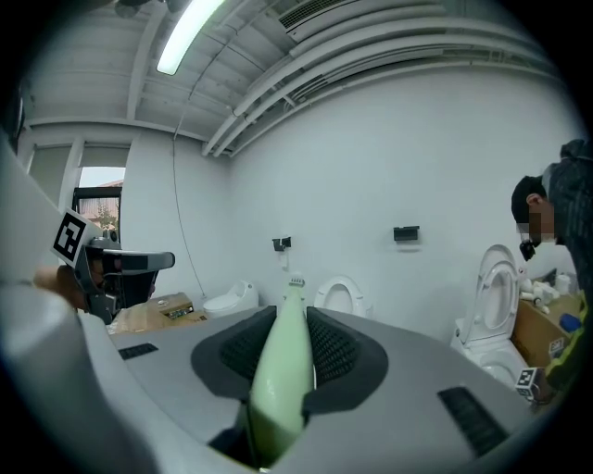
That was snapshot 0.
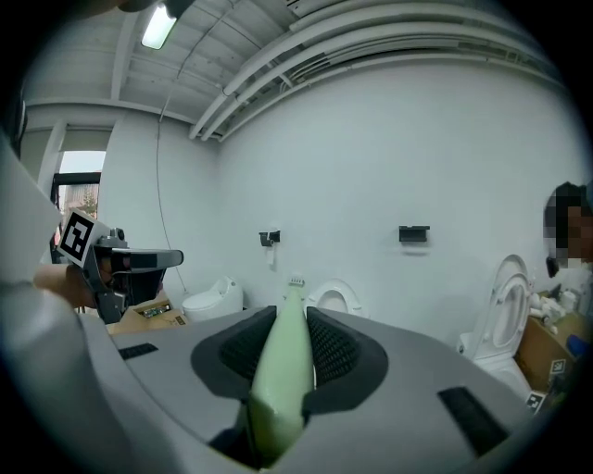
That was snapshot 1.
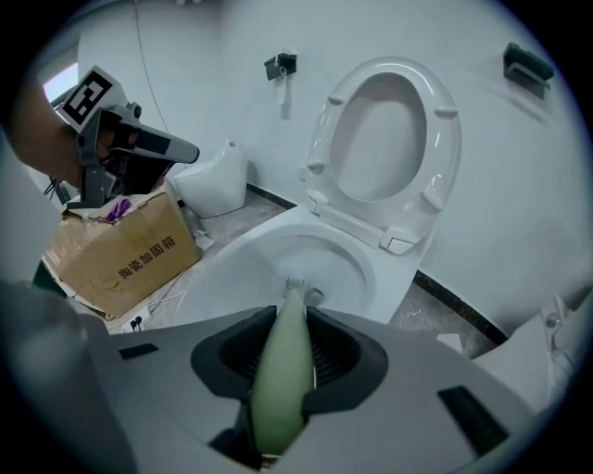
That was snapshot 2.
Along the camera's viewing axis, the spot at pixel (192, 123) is 105.0 cm out.
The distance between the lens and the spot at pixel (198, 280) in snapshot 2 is 23.8 cm.
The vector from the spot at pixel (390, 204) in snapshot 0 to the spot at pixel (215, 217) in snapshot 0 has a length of 220.2 cm.
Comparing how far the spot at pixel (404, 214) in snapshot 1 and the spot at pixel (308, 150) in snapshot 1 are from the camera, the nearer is the spot at pixel (404, 214) in snapshot 1.
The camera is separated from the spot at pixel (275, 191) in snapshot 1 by 130.0 cm.
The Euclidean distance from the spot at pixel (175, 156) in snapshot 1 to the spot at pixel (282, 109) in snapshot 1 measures 150.0 cm.
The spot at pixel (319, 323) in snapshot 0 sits 9.0 cm from the camera.
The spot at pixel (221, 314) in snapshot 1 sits 123.0 cm from the camera.
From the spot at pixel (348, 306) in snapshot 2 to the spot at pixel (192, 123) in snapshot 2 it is 201.8 cm.
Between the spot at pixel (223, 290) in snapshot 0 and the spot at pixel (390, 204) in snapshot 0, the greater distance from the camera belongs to the spot at pixel (223, 290) in snapshot 0.
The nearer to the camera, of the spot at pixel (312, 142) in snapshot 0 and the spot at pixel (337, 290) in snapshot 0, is the spot at pixel (337, 290) in snapshot 0.
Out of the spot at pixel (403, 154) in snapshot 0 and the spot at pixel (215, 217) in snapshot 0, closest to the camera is the spot at pixel (403, 154) in snapshot 0.
